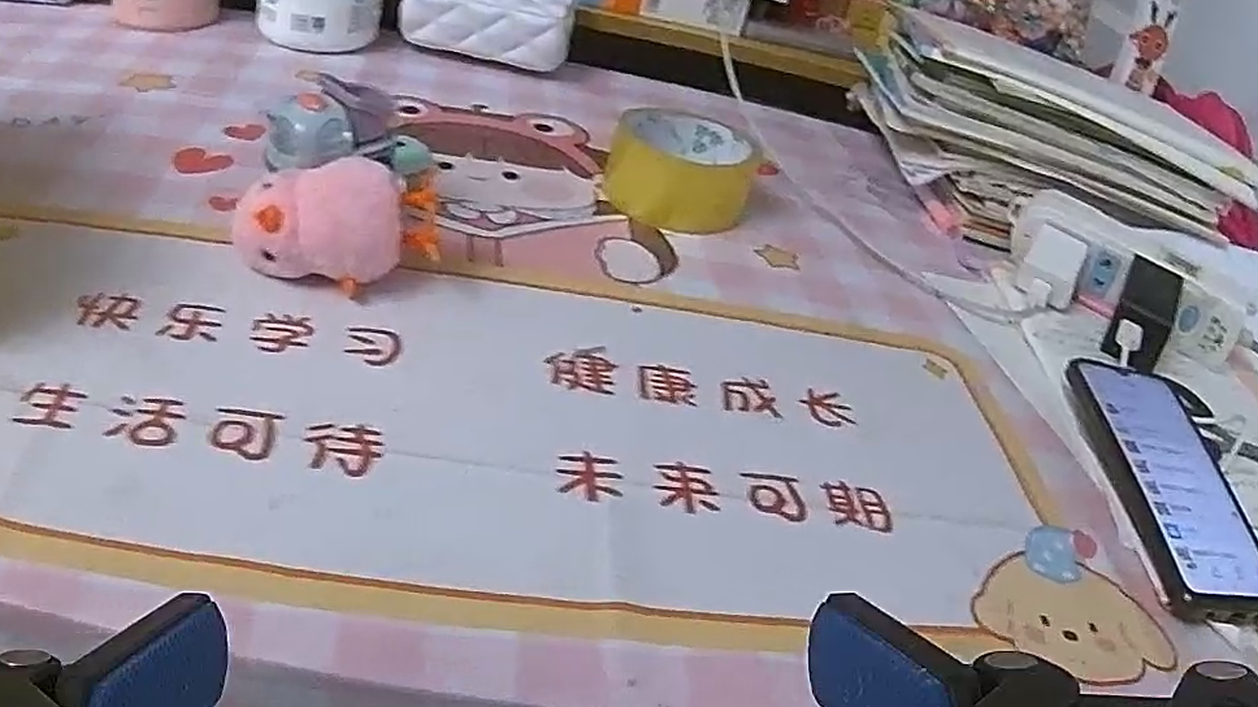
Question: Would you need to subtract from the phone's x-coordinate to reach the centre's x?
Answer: yes

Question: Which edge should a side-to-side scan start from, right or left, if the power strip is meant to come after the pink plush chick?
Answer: left

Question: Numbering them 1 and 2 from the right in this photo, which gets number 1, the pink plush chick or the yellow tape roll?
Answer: the yellow tape roll

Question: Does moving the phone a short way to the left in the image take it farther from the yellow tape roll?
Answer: no

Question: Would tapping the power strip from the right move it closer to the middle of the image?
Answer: yes

